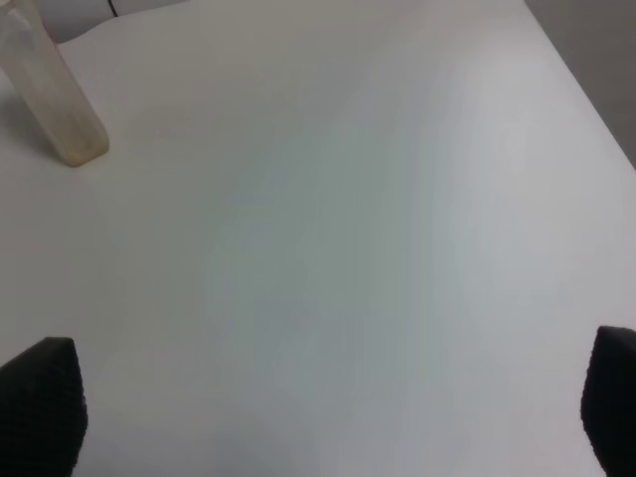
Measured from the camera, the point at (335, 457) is 35.1 centimetres away.
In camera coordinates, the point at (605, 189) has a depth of 45.7 centimetres.
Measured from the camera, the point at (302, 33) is 62.5 centimetres away.
